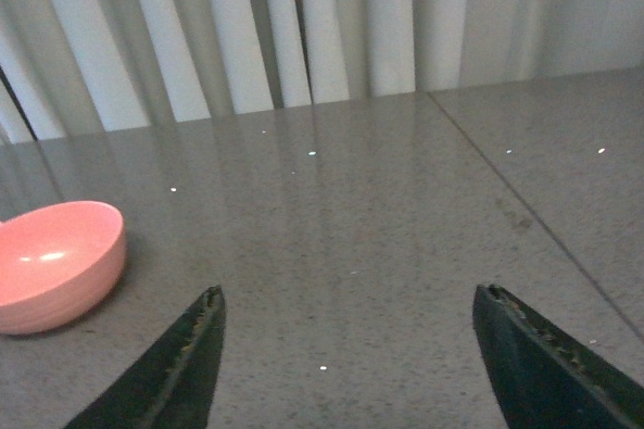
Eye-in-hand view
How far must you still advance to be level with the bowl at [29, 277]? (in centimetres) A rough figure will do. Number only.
21
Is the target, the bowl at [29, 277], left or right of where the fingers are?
left
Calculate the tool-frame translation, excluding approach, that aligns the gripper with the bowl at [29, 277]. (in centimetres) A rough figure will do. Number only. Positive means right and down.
-24, 18
